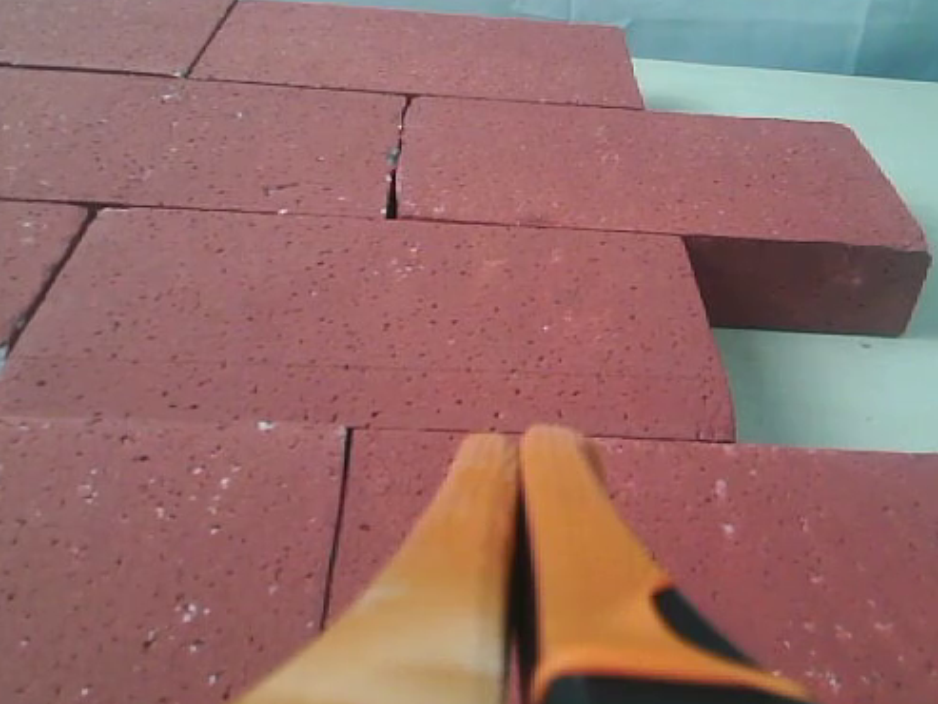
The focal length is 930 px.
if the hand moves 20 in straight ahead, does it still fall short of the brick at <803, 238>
No.

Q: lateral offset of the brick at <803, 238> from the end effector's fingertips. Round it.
Right by 12 cm.

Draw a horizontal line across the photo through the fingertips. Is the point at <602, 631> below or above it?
Below.

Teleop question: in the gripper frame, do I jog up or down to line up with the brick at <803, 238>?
Down.

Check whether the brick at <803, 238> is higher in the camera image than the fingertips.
Yes.

